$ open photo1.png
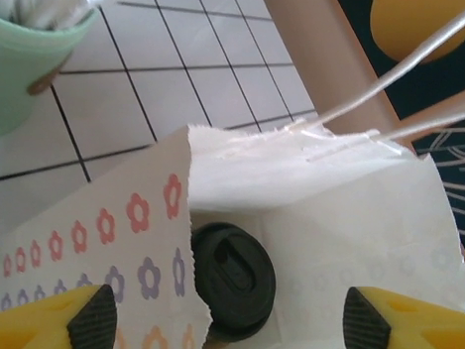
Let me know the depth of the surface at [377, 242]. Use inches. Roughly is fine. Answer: 11 inches
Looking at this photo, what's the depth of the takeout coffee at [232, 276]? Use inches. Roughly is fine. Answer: 11 inches
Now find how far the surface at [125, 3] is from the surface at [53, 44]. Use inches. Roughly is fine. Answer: 12 inches
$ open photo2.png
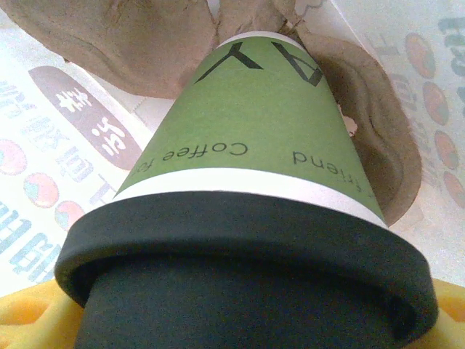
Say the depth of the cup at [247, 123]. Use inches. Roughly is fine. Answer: 3 inches
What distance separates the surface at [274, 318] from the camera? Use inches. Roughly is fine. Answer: 2 inches
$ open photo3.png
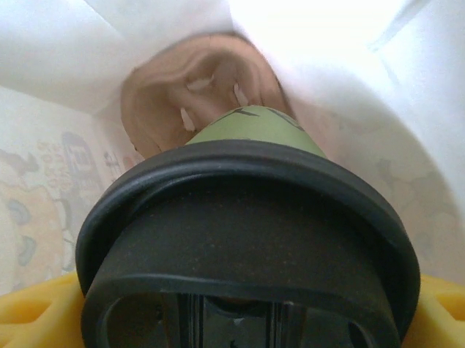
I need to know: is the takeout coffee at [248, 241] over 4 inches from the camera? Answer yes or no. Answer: no
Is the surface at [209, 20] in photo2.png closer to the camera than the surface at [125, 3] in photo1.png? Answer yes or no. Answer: yes
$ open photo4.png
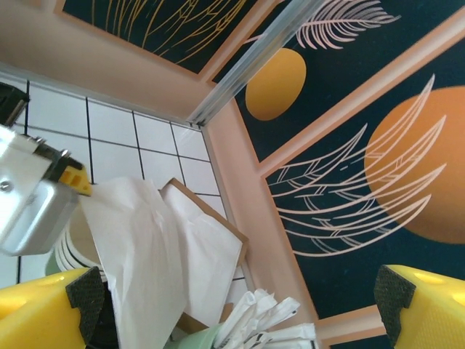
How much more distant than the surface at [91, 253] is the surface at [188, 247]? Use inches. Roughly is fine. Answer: 9 inches
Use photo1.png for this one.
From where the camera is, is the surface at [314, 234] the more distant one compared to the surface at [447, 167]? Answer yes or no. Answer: no
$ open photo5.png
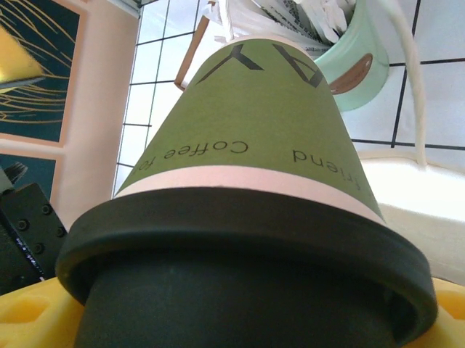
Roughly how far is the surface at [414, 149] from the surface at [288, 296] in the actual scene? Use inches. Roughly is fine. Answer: 14 inches
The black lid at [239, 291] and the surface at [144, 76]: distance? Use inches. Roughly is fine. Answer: 28 inches
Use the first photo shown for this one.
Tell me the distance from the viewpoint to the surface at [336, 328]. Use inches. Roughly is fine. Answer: 12 inches
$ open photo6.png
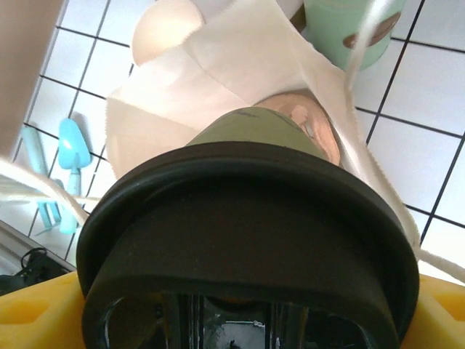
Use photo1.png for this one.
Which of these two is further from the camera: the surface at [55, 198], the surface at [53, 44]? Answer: the surface at [55, 198]
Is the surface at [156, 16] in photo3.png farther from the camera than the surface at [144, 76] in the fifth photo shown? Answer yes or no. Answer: no
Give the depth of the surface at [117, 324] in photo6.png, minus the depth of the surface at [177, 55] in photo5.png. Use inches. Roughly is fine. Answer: -22 inches
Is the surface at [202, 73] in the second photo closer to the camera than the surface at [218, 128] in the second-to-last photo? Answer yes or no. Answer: no
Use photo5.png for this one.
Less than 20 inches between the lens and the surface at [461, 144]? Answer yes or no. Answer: yes
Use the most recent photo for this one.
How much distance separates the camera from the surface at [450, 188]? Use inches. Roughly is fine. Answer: 14 inches
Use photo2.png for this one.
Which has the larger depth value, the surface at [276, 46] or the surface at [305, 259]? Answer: the surface at [276, 46]
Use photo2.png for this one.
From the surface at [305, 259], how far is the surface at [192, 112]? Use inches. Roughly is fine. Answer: 2 inches
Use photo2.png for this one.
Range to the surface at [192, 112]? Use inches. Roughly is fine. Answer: 3 inches
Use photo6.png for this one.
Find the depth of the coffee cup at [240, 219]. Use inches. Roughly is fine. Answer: 2 inches
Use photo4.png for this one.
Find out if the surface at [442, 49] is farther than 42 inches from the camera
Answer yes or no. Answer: no
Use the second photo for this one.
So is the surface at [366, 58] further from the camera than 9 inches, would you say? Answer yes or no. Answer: no
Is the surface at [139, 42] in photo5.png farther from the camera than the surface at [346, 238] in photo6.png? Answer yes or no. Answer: yes
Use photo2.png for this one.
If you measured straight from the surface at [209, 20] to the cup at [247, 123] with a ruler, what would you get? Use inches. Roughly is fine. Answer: 4 inches
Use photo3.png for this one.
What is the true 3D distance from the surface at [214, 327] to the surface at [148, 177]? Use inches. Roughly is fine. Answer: 2 inches
